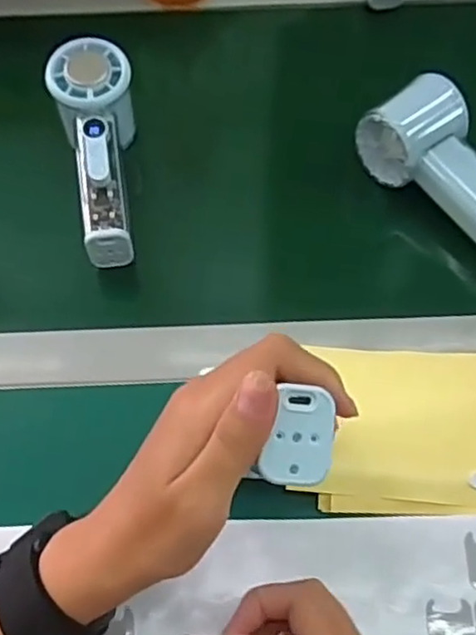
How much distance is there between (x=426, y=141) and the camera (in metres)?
0.479

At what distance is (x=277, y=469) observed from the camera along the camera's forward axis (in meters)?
0.255

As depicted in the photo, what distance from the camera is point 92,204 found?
46.2 cm

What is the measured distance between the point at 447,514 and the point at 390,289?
627mm

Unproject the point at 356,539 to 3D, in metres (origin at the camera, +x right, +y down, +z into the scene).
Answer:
(0.069, 0.130, 0.367)

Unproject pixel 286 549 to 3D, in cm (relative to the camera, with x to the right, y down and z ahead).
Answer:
(2.8, 13.6, 36.5)

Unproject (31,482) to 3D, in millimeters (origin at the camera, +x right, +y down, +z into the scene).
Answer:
(-134, 109, 412)

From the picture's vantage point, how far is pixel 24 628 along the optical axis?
25.6 centimetres

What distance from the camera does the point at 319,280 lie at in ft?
3.697

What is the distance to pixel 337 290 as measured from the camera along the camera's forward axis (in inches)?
43.06

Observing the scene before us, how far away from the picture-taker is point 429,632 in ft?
1.120

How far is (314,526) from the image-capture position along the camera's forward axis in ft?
1.218

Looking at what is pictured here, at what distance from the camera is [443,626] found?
342mm

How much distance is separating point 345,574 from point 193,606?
0.089 m
